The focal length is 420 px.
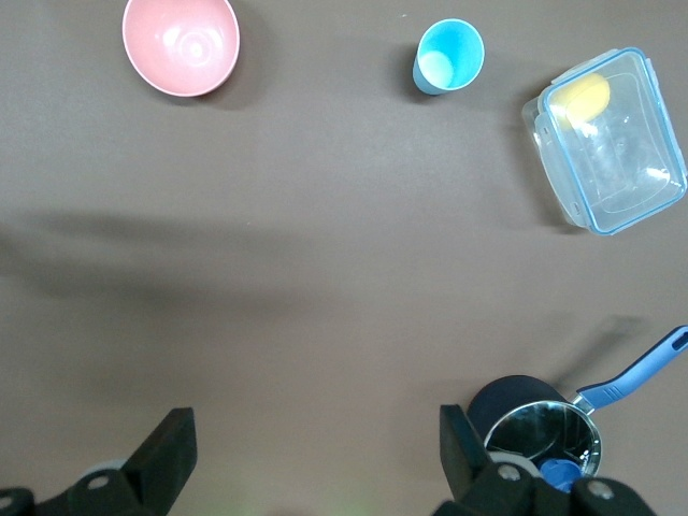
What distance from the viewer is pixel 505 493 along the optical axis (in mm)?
96

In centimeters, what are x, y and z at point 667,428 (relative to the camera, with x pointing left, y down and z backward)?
(-51.6, 27.2, -66.4)

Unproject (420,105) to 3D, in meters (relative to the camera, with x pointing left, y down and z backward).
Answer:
(-0.100, -0.207, -0.559)

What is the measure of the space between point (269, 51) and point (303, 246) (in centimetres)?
26.1

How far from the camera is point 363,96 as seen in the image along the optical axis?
1.816 ft

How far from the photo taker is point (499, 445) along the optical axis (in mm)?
620

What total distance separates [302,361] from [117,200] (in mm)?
346

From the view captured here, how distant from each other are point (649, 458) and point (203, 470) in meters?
0.722

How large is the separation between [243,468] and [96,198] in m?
0.461

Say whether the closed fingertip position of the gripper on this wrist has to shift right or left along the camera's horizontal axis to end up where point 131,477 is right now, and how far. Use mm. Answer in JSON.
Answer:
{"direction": "left", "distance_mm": 47}

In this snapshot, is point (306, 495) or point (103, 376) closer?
point (103, 376)

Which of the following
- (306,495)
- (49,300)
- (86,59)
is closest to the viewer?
(86,59)

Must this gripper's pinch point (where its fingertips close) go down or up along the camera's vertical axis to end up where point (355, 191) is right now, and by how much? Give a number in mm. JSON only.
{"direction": "up", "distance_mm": 154}

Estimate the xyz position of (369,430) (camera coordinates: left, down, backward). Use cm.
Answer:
(-3.5, 26.8, -65.0)

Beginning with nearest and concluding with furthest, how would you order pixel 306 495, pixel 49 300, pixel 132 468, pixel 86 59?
1. pixel 132 468
2. pixel 86 59
3. pixel 49 300
4. pixel 306 495

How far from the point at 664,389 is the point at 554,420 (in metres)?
0.206

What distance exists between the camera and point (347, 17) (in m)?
0.534

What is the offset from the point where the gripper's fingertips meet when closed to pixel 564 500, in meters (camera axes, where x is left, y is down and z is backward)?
(-0.064, -0.001, 0.064)

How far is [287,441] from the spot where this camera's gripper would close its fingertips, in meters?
0.540

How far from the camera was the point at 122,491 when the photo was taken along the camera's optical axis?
9.9cm

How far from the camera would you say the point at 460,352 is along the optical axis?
630mm

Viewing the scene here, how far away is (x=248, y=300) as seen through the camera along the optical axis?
601mm

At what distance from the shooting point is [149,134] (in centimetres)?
55.2

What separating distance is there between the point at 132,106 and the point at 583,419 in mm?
740

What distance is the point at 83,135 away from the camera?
549 millimetres

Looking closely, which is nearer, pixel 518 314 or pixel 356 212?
pixel 356 212

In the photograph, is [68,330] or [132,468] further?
[68,330]
